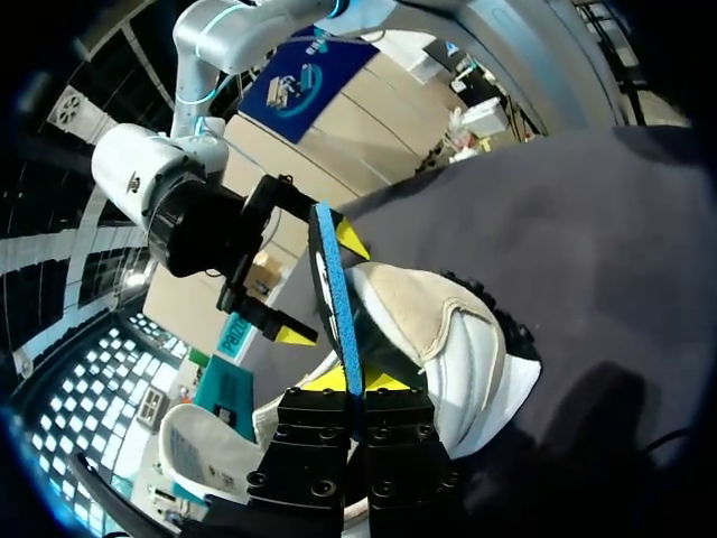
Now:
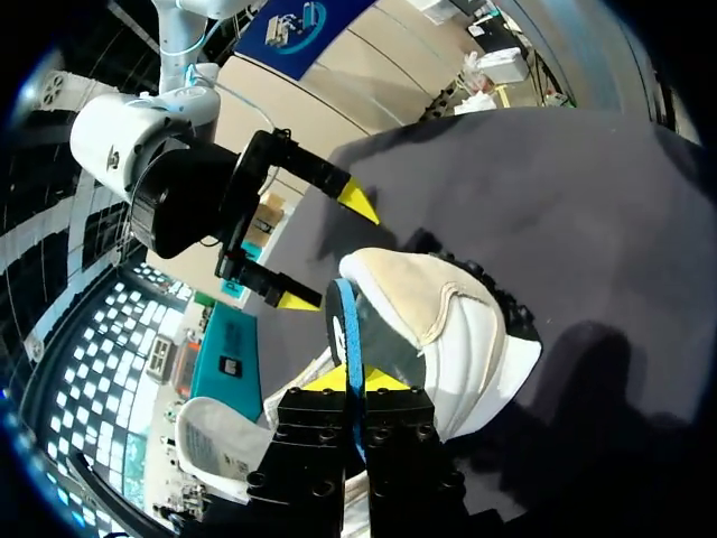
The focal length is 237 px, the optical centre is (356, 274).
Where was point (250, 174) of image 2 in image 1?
[257, 210]
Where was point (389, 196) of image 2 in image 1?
[381, 249]
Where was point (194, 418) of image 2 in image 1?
[180, 425]
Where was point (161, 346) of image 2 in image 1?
[153, 397]
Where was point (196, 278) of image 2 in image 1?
[193, 334]
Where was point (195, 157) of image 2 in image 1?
[211, 190]
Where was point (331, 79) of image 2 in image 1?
[325, 143]
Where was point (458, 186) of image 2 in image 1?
[445, 229]
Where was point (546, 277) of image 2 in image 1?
[532, 290]
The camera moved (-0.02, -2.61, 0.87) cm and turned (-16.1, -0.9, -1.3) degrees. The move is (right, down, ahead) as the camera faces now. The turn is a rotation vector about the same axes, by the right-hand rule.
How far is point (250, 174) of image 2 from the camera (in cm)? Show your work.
Match in image 1: (257, 210)
Lens distortion: too large to triangulate
Depth by eye: about 14.5 cm
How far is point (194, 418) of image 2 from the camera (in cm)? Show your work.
Match in image 1: (180, 425)
Lens distortion: too large to triangulate
Depth by eye: about 8.8 cm
